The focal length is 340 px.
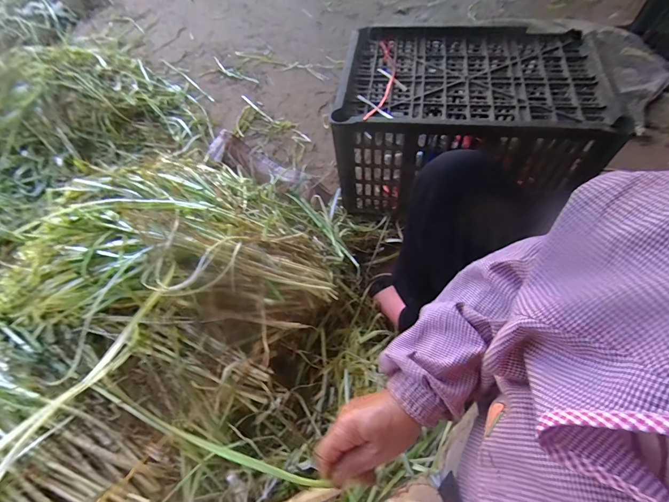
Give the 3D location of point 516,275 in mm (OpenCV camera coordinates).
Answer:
(160, 21, 304)

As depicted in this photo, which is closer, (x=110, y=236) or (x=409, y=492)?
(x=409, y=492)

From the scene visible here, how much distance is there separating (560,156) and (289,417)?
65.5 cm

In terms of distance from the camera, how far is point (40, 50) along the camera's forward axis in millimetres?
1114

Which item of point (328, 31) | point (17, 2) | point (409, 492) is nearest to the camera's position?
point (409, 492)

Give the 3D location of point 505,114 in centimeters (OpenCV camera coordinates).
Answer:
(30.6, -24.5, 61.7)

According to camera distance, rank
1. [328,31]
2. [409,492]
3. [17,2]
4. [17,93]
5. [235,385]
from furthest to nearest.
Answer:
[17,2]
[328,31]
[17,93]
[235,385]
[409,492]

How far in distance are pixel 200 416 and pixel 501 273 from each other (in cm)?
50.0

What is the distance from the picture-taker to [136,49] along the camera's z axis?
1.364 meters

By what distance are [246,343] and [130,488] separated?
0.264 metres

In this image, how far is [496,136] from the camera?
612 millimetres

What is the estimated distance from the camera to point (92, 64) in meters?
1.110

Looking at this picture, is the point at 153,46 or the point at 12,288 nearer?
the point at 12,288

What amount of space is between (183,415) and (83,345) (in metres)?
0.220

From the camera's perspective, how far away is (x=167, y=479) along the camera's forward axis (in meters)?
0.532

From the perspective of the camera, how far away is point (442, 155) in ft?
2.202

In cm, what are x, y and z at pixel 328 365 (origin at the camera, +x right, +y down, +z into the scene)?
(-1.2, 20.4, 61.9)

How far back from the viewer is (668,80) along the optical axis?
0.996m

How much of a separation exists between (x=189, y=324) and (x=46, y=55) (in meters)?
1.147

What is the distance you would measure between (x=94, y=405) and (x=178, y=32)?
4.654 ft

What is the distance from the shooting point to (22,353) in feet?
2.083

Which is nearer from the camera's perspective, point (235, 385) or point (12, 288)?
point (235, 385)

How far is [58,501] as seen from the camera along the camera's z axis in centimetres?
48.0
